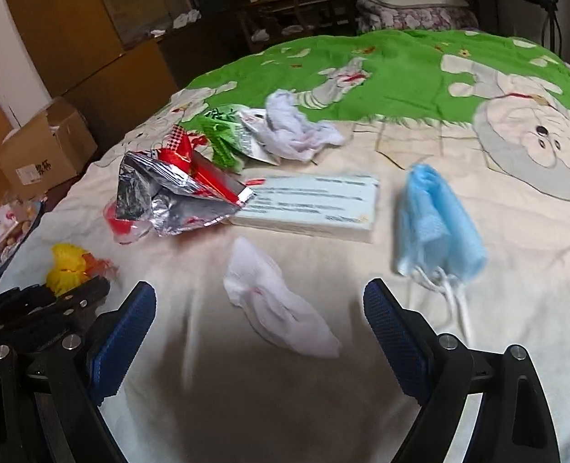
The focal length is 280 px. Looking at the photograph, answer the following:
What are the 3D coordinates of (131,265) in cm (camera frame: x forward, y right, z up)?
(21.3, -13.0, -3.2)

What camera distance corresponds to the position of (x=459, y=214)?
12.5 cm

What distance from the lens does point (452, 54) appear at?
1.085ft

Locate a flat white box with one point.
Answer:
[313, 207]

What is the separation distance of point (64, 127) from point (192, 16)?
89.4cm

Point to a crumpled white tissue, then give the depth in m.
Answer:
(278, 308), 0.150 m

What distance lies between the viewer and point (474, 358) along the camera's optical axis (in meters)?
0.062

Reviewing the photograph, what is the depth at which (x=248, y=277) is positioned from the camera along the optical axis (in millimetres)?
155

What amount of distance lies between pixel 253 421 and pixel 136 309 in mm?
82

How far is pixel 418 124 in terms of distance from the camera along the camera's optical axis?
23.4cm

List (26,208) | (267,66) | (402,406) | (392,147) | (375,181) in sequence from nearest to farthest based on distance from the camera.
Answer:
(402,406)
(375,181)
(392,147)
(267,66)
(26,208)

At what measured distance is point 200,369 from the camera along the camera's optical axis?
14.2cm

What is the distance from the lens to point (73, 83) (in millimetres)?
703

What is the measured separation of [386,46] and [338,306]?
0.459m

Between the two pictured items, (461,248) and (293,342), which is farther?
(293,342)

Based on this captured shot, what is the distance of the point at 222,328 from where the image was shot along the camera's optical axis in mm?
157

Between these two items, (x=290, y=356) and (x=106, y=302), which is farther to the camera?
(x=106, y=302)

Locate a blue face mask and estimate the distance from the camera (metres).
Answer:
(437, 226), 0.124 metres

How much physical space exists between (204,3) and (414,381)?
408.3 centimetres

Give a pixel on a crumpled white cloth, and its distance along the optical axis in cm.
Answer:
(295, 130), 22.2 cm

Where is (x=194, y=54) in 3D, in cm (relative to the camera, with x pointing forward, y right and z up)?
(95.2, -36.7, 73.5)

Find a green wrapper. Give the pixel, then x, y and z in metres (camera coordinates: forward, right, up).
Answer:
[223, 134], at (0.218, -0.051, 0.080)
